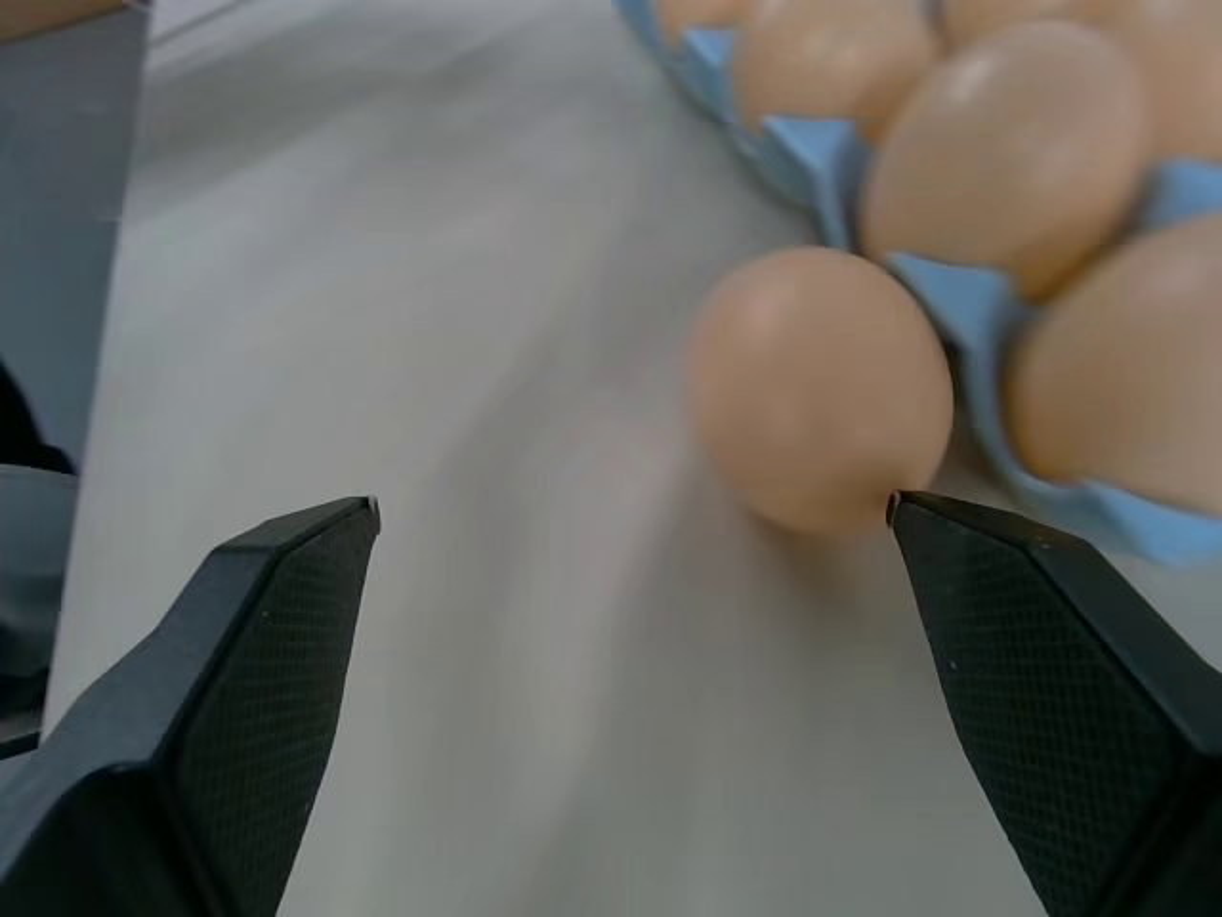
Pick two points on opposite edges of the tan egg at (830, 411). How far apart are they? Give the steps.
True span ≈ 4.4 cm
Edge pixels: (751, 262), (885, 513)
Span in the image = √((885 - 751)² + (513 - 262)²) = 285 px
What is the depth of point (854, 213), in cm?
14.5
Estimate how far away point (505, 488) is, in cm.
14.4
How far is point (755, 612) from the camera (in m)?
0.120
